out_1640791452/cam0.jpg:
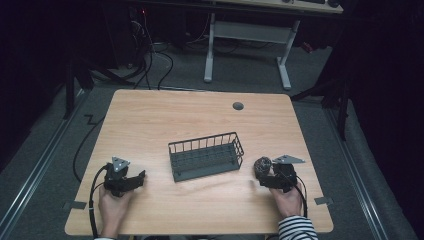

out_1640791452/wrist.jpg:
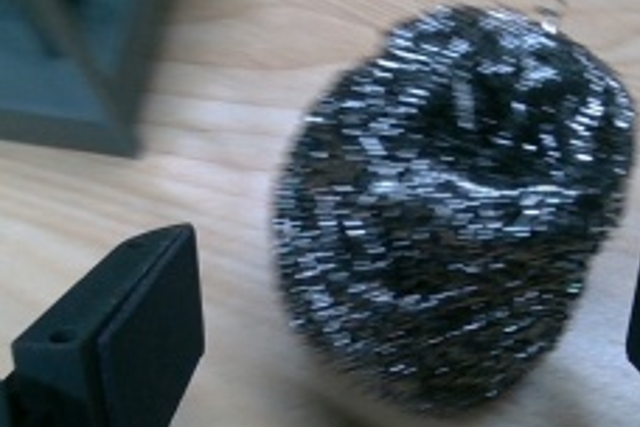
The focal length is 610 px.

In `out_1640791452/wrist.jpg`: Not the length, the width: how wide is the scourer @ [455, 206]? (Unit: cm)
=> Approximately 4.7 cm.
